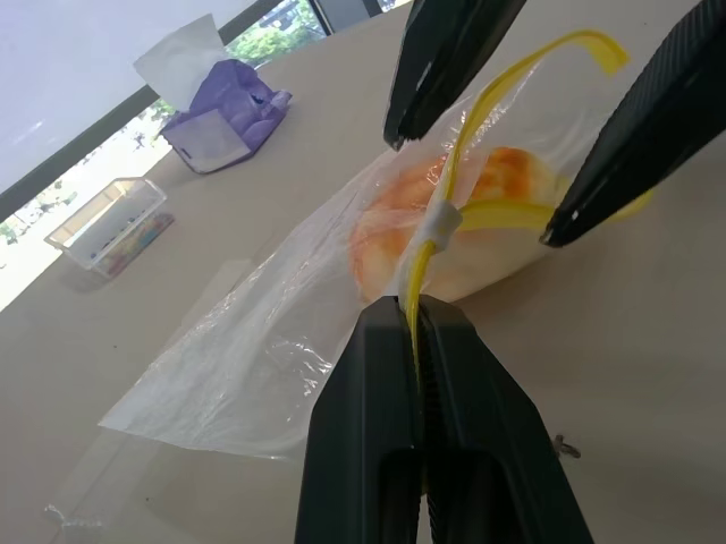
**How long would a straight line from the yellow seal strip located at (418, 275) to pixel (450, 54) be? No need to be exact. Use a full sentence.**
As the crow flies, the yellow seal strip located at (418, 275) to pixel (450, 54) is 47 millimeters.

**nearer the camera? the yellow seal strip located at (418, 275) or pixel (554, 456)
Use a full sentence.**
Between the yellow seal strip located at (418, 275) and pixel (554, 456), the one closer to the camera is pixel (554, 456).

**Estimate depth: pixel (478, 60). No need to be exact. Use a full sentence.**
Pixel (478, 60) has a depth from the camera of 96 millimeters.

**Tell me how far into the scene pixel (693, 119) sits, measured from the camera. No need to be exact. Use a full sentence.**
In camera coordinates, pixel (693, 119) has a depth of 76 millimeters.

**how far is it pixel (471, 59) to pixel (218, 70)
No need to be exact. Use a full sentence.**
The distance separating pixel (471, 59) and pixel (218, 70) is roughly 430 millimeters.

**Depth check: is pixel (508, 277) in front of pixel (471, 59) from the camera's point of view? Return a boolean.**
False

